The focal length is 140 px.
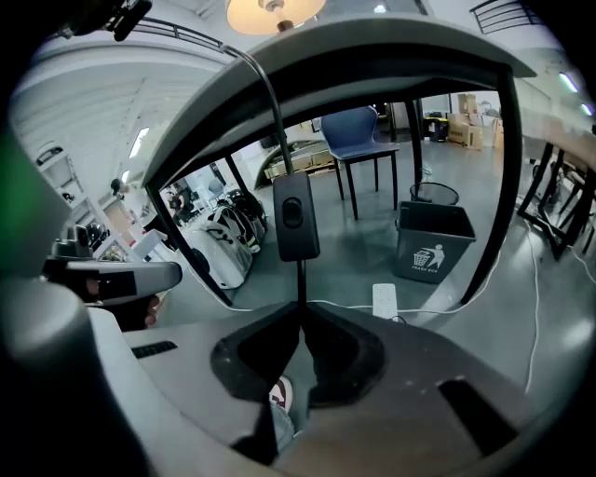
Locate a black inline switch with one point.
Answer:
[294, 215]

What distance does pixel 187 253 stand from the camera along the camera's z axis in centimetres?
51.8

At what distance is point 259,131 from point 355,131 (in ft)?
2.39

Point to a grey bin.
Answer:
(434, 243)

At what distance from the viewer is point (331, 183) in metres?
1.57

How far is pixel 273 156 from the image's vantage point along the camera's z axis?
2.09 meters

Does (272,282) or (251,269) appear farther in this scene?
(251,269)

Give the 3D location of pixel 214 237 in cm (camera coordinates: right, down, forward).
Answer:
(-48.8, 1.2, 71.3)

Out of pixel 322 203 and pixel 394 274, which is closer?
pixel 394 274

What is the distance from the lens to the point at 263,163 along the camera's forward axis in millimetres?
2142

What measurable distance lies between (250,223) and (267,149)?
8.405 feet

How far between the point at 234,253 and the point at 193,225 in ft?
12.72

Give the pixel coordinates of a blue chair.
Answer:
(358, 129)

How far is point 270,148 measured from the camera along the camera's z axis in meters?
2.74

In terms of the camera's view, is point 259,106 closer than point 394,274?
Yes

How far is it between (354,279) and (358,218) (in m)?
0.48

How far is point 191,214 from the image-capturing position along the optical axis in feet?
13.11

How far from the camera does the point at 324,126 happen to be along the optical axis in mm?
876

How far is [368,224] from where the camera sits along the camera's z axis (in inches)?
34.07

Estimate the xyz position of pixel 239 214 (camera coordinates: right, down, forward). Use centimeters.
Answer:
(-43.2, -14.0, 92.4)
